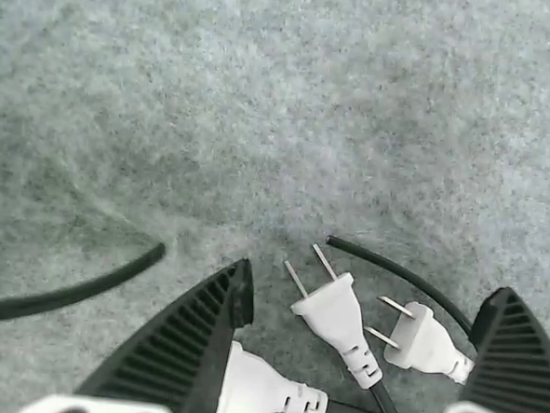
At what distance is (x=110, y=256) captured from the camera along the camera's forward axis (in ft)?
0.490

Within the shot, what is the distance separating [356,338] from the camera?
0.504 ft

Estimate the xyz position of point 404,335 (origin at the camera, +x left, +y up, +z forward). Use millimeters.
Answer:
(-48, -48, 159)

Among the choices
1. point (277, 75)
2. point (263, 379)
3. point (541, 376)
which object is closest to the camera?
point (541, 376)

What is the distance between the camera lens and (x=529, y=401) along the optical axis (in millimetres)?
80

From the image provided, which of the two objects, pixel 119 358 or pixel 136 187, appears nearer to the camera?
pixel 119 358

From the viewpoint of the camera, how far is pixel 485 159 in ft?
0.592

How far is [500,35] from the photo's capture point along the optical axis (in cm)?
19.0

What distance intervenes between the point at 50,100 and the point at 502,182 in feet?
0.596

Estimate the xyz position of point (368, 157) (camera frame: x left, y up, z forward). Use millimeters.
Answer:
(-38, 20, 171)

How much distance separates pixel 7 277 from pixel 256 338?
87mm

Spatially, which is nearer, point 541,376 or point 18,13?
point 541,376

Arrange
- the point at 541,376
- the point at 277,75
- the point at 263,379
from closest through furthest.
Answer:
the point at 541,376 < the point at 263,379 < the point at 277,75

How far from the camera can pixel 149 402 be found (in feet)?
0.262

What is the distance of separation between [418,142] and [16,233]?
15.6 centimetres

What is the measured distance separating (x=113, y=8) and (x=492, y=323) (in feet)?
0.536

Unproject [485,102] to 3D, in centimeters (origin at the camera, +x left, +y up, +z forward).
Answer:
(-9.1, 4.5, 18.4)

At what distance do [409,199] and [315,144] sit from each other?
4.4cm

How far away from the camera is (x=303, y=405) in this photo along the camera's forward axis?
0.145m

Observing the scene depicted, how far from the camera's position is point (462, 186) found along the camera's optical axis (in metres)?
0.177

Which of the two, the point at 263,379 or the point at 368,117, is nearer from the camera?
the point at 263,379

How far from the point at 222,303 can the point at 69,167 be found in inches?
3.27

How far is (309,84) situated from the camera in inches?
6.71
